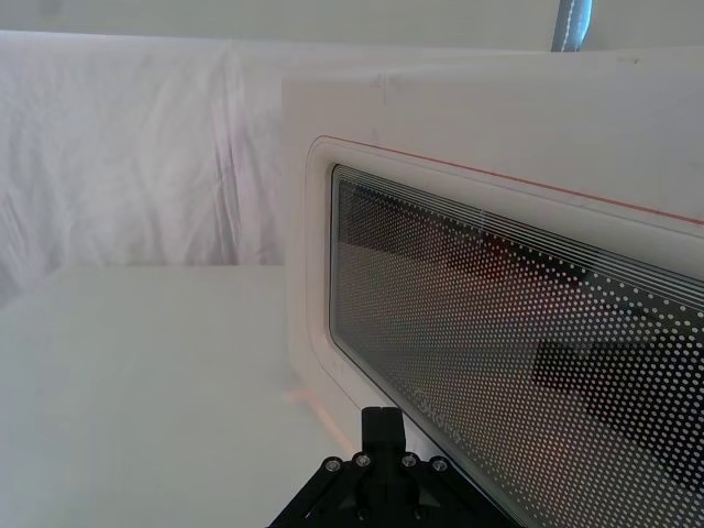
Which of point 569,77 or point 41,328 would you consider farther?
point 41,328

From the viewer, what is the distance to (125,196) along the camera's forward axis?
2.118 ft

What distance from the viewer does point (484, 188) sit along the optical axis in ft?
0.550

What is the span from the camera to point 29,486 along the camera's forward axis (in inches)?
11.28

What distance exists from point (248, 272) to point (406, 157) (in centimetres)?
46.0

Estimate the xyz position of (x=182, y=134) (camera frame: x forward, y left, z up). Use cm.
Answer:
(62.4, 24.9, 18.7)

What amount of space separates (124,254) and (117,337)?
26.3 cm

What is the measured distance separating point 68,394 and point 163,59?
0.450 meters

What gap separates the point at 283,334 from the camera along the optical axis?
463mm

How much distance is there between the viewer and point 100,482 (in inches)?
11.45

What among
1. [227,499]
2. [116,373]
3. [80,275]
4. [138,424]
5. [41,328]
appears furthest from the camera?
[80,275]

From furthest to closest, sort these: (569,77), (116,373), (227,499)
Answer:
(116,373) → (227,499) → (569,77)

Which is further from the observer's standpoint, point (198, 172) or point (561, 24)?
point (561, 24)

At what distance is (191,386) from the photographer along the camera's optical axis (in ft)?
1.259

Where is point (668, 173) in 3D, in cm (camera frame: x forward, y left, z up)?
(10.8, -7.8, 2.3)

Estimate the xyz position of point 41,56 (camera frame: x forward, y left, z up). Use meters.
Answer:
(0.578, 0.420, 0.279)

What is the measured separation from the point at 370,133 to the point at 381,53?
466mm

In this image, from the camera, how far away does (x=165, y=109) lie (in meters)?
0.611

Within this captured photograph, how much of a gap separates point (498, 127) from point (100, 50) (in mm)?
629

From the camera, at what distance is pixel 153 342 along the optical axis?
447 millimetres

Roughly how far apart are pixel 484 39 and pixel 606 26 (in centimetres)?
25.7

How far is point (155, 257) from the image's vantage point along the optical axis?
68.1cm
